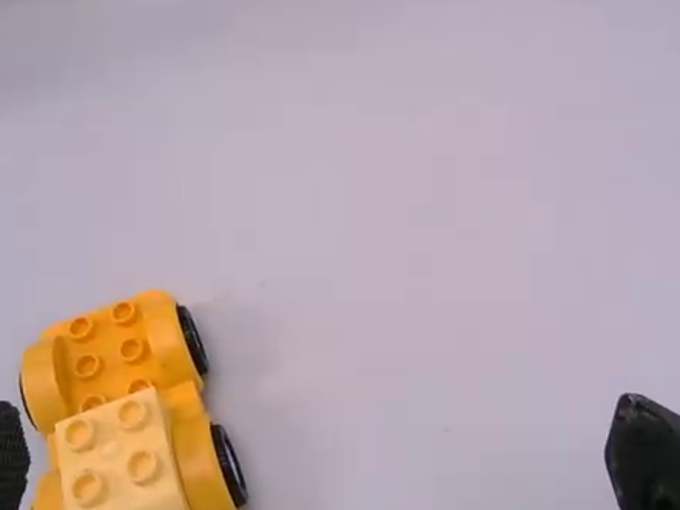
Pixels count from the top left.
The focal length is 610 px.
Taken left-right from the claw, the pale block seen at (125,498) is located 0.053 meters to the left.
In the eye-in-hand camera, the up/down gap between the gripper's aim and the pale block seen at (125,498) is 0.073 meters down.
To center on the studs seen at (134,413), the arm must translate left.
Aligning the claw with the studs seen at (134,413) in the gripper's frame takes 0.054 meters to the left and 0.062 meters down.
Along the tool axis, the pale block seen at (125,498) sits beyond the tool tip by 0.046 meters.
